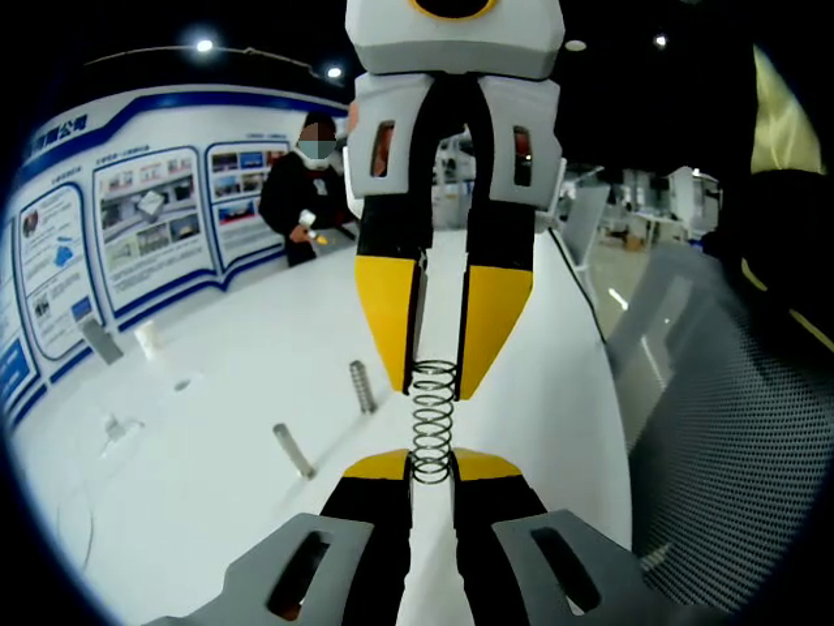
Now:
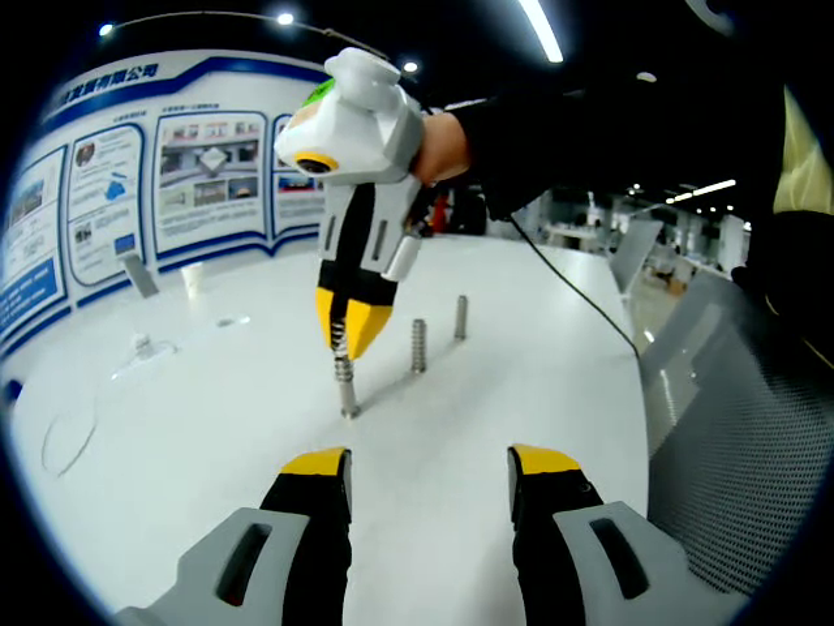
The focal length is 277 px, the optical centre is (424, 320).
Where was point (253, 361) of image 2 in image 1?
[211, 427]
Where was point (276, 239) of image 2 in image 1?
[226, 272]
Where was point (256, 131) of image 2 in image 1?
[188, 166]
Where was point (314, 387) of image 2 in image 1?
[271, 448]
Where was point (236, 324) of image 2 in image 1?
[192, 383]
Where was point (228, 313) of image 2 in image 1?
[185, 372]
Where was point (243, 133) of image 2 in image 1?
[176, 171]
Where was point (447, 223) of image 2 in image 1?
hidden
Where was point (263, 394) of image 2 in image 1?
[226, 463]
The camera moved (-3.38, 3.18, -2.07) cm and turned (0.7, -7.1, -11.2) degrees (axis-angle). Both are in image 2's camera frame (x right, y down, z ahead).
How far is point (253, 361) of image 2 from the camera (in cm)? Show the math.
Same point in image 1: (211, 427)
Lens distortion: too large to triangulate
Depth ≈ 29.3 cm
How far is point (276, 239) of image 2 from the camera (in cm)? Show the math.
Same point in image 1: (226, 272)
Lens distortion: too large to triangulate
Depth ≈ 200.2 cm
